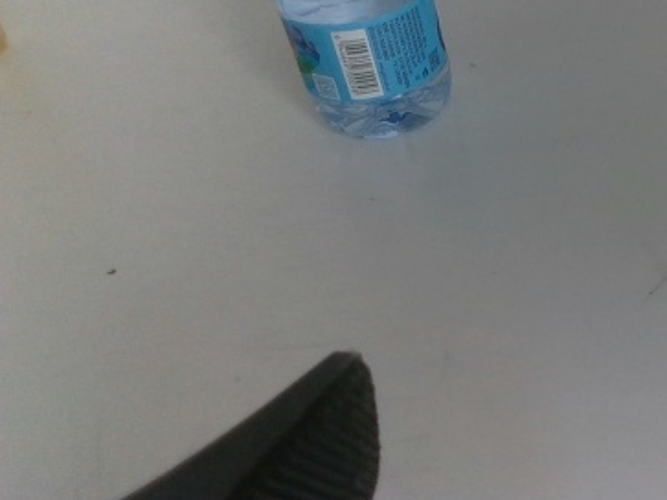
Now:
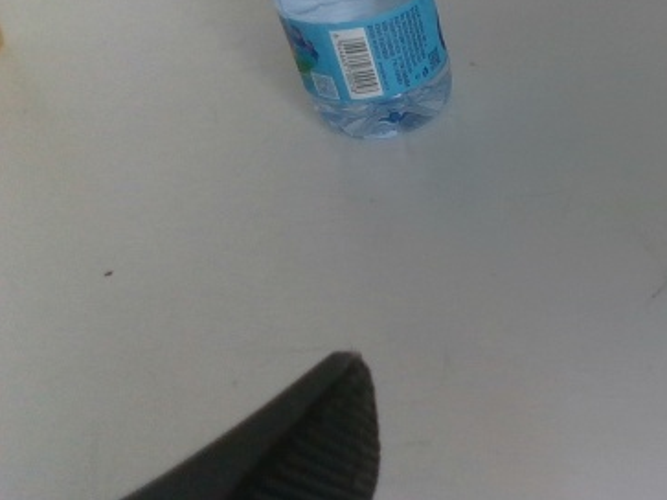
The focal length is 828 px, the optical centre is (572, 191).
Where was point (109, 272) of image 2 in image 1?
[112, 271]
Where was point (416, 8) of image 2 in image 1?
[416, 9]
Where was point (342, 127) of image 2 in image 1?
[343, 128]
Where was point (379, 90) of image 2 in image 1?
[380, 91]
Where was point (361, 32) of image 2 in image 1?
[361, 33]
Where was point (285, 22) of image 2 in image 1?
[287, 24]
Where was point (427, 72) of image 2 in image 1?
[427, 73]
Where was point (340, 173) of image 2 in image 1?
[341, 173]
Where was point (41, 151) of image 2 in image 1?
[44, 151]
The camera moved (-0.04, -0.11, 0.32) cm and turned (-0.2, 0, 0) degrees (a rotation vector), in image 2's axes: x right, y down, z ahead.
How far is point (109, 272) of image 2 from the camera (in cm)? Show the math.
Match in image 1: (112, 271)
Lens distortion: small
Corrected for the turn = (112, 271) rotated by (0.2, 0, 0) degrees = (112, 268)
Parallax in y = 268 - 272 = -4 px, too small to triangulate
Depth ≈ 32.5 cm
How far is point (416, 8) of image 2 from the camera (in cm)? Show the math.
Match in image 1: (416, 9)
Lens distortion: small
Corrected for the turn = (416, 9) rotated by (0.2, 0, 0) degrees = (416, 6)
Parallax in y = 6 - 8 = -2 px, too small to triangulate
Depth ≈ 35.7 cm
